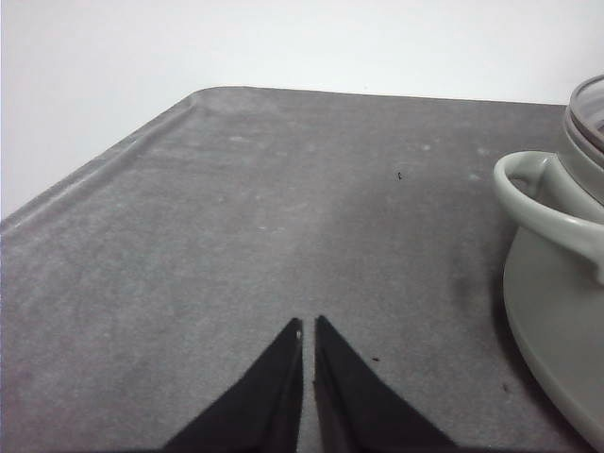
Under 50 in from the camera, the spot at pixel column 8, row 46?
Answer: yes
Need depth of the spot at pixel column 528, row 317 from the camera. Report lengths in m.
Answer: 0.230 m
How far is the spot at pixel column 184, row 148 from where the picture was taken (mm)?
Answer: 538 mm
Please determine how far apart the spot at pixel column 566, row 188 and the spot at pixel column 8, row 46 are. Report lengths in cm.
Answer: 85.5 cm
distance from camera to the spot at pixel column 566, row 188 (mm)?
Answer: 191 mm
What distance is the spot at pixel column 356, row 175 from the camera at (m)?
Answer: 0.473 m
